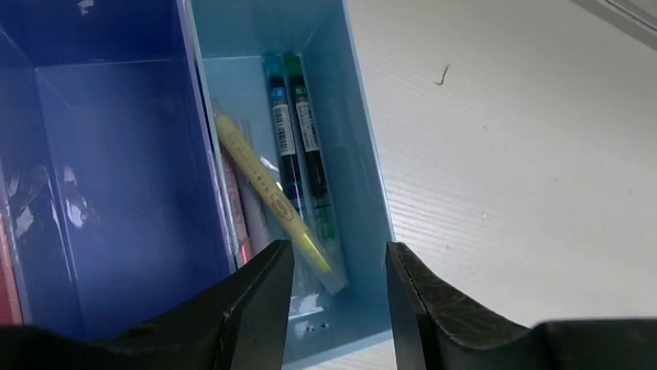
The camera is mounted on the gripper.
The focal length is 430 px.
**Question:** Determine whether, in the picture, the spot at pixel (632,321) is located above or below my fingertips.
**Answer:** below

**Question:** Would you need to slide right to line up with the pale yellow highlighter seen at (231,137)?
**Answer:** no

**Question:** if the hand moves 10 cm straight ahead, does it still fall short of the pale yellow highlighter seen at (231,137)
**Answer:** no

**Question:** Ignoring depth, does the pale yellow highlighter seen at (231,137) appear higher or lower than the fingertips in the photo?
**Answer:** higher

